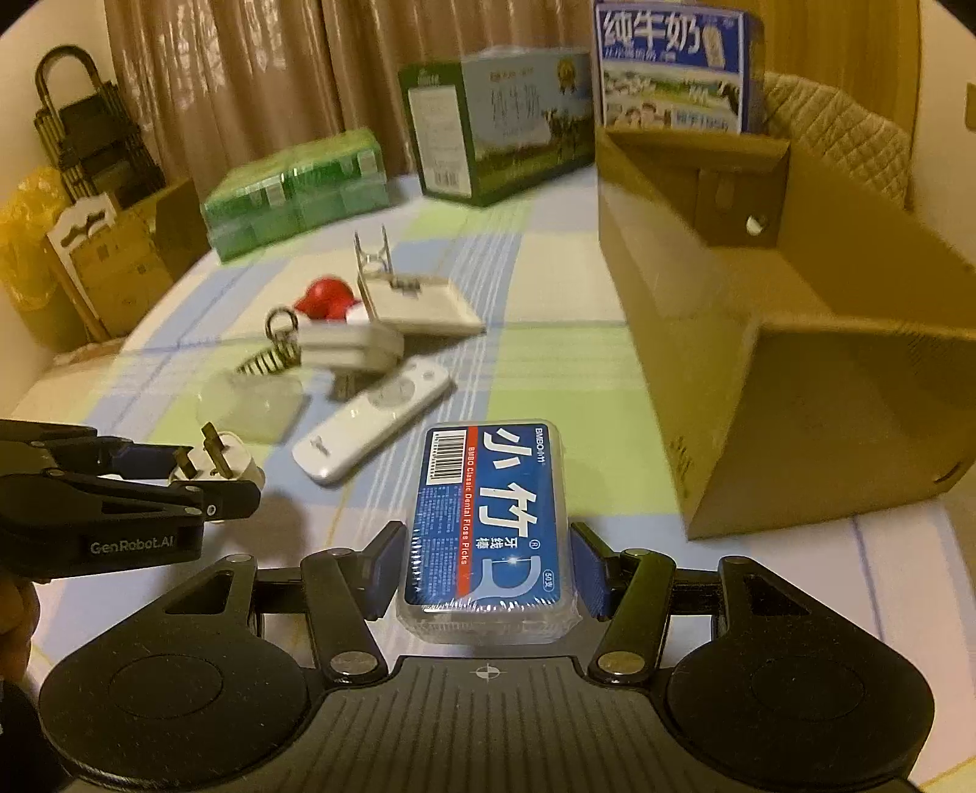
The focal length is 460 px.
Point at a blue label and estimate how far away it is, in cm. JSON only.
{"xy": [482, 538], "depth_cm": 12.7}
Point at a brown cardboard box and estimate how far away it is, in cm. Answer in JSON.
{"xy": [808, 356], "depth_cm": 12.4}
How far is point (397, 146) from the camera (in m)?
1.317
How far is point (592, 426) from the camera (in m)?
0.273
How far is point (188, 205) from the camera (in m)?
0.996
